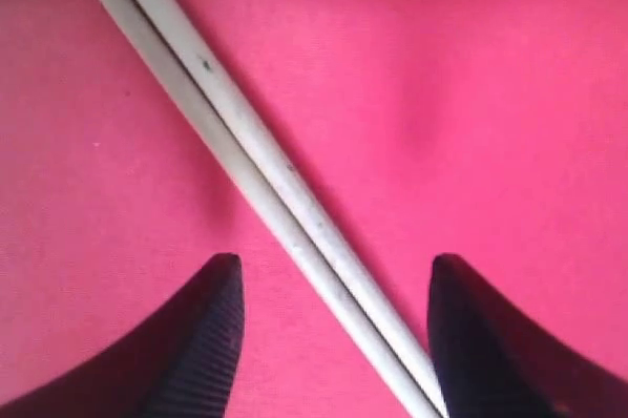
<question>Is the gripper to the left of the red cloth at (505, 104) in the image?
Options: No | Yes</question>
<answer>Yes</answer>
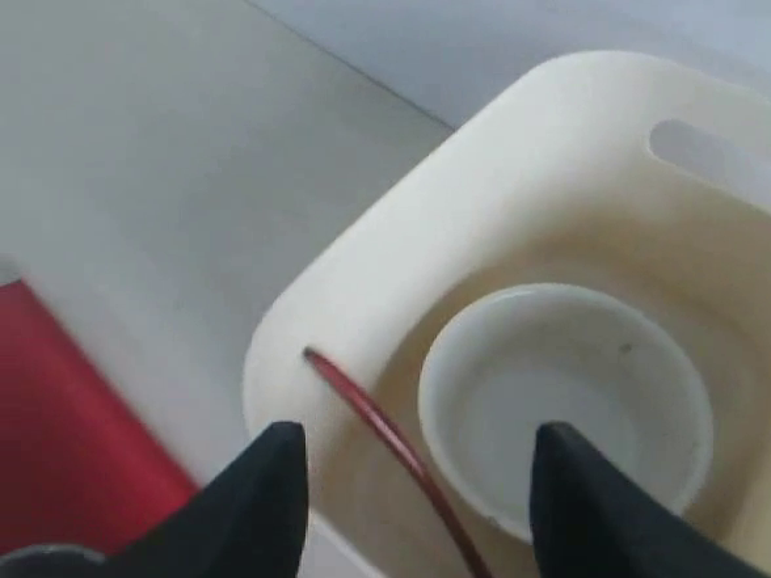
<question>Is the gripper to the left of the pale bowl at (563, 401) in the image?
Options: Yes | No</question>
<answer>Yes</answer>
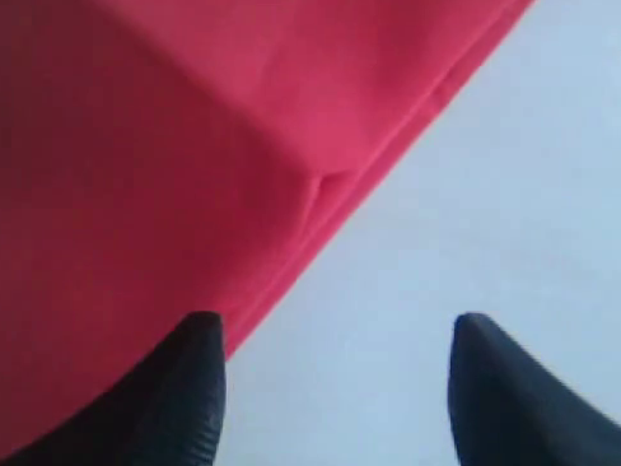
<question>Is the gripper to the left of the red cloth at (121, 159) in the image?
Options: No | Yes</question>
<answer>No</answer>
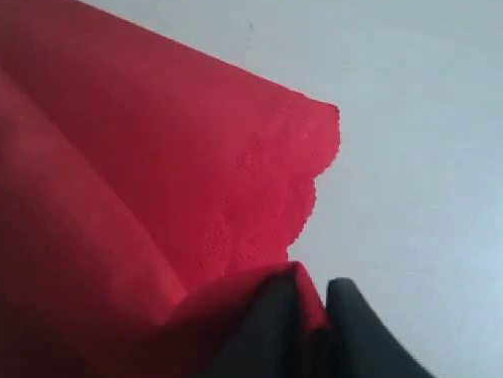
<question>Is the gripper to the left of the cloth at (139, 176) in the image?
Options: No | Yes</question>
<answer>No</answer>
